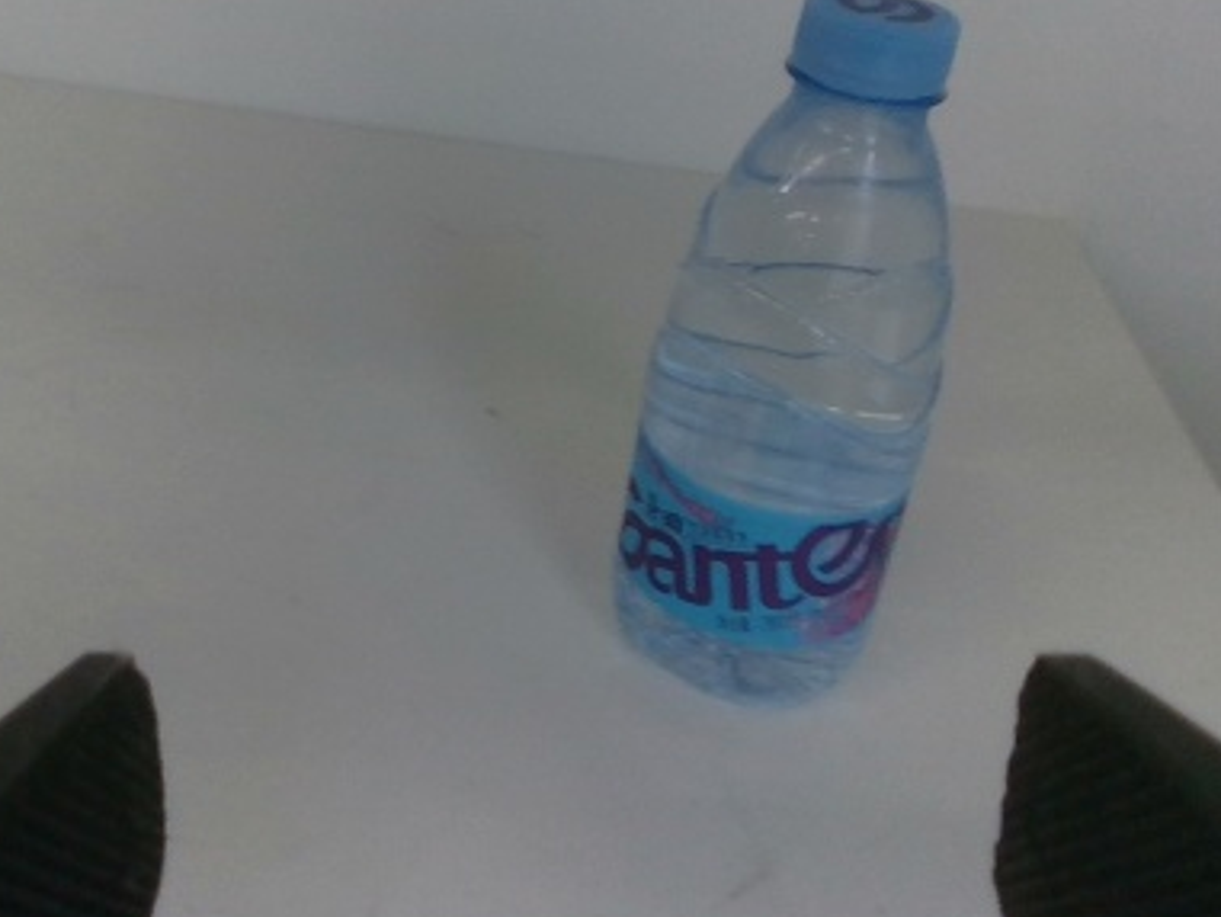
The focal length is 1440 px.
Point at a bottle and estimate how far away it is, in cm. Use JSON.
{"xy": [796, 351], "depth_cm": 29.9}
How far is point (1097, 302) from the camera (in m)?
0.582
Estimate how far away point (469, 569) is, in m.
0.381
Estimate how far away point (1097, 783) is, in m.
0.101
